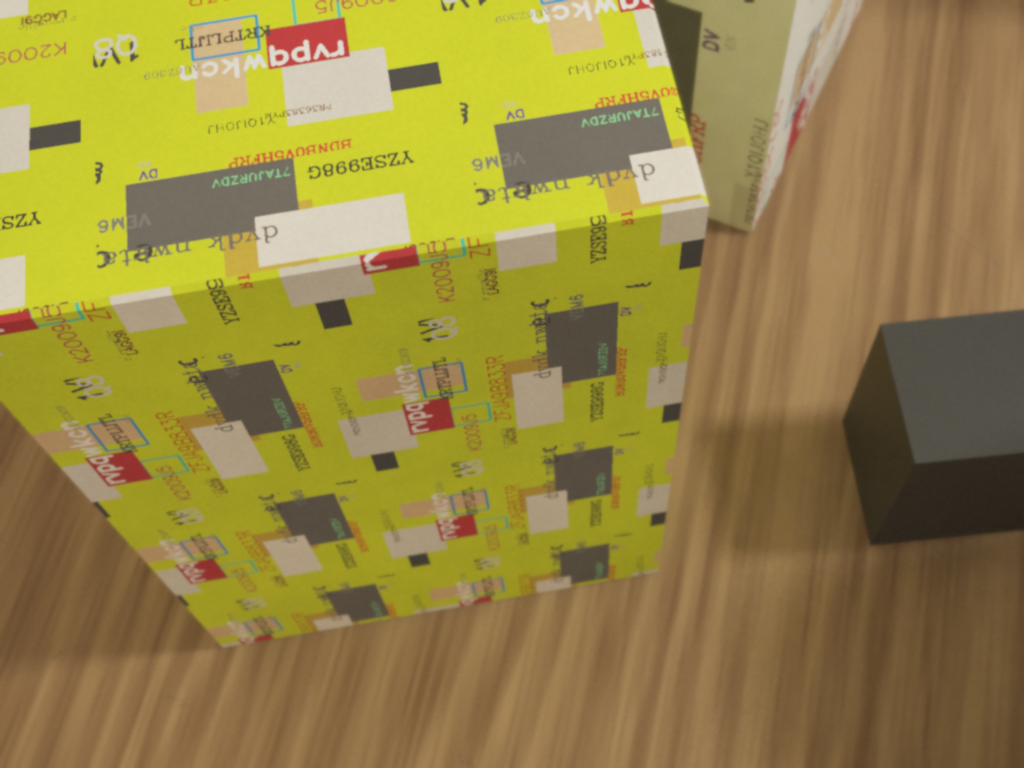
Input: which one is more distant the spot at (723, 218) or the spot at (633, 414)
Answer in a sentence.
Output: Comparing how far the spot at (723, 218) and the spot at (633, 414) are from the camera, the farther is the spot at (723, 218).
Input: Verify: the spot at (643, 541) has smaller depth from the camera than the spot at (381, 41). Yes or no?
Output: no
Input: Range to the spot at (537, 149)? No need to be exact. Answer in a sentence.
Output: The camera is separated from the spot at (537, 149) by 7 inches.
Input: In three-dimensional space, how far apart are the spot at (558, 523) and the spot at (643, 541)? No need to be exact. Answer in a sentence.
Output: The direct distance between the spot at (558, 523) and the spot at (643, 541) works out to 1 inch.
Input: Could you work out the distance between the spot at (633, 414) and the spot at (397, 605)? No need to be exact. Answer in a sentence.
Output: In the real scene, the spot at (633, 414) and the spot at (397, 605) are separated by 4 inches, point to point.
